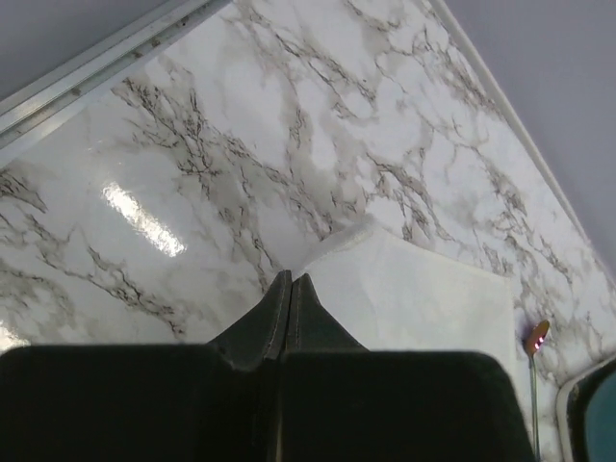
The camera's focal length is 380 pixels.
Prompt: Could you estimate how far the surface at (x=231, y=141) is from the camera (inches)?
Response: approximately 13.7 inches

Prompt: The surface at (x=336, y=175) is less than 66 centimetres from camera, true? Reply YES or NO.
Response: YES

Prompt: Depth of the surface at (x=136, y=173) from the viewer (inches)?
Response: approximately 12.2 inches

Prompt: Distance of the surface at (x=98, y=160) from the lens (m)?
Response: approximately 0.298 metres

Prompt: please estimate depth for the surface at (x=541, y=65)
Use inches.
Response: approximately 18.6 inches

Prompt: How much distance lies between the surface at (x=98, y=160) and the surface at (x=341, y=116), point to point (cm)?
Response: approximately 23.6 centimetres

